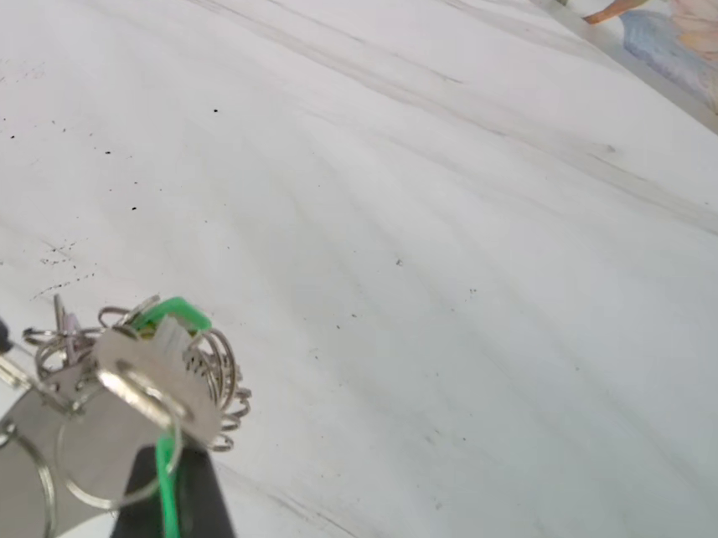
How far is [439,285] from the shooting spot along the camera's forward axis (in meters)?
0.44

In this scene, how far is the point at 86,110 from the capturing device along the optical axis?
43.4cm

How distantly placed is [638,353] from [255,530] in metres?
0.27

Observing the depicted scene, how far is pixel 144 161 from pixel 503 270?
0.903 feet

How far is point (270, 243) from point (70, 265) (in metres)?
0.15

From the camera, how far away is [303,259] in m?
0.42

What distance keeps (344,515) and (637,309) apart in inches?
9.42

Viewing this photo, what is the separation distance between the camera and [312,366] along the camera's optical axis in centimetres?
39.5

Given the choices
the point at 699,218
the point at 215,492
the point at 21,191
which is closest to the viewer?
the point at 215,492

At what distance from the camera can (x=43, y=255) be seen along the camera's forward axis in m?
0.38

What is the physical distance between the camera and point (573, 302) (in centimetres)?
45.9

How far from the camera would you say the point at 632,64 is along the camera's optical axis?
23.29 inches

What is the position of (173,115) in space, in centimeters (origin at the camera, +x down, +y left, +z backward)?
(-12.1, 15.4, -45.2)

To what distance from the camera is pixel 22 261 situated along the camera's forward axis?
14.59 inches

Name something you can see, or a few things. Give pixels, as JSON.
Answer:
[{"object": "green-tagged key", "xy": [173, 309]}]

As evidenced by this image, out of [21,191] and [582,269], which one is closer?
[21,191]

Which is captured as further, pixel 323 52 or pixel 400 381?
pixel 323 52

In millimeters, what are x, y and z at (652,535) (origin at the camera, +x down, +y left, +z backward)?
(130, -146, -408)
